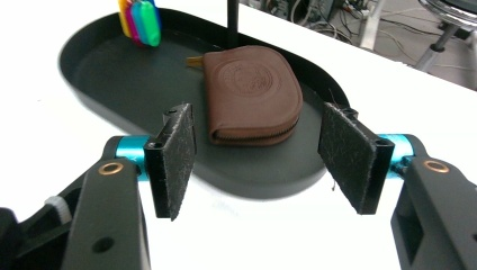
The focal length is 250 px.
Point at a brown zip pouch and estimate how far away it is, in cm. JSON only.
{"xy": [253, 93], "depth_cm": 21.4}
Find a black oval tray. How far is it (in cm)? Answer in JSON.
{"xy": [101, 72], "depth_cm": 26.9}
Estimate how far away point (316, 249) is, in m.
0.17
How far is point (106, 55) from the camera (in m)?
0.29
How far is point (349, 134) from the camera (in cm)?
8.3
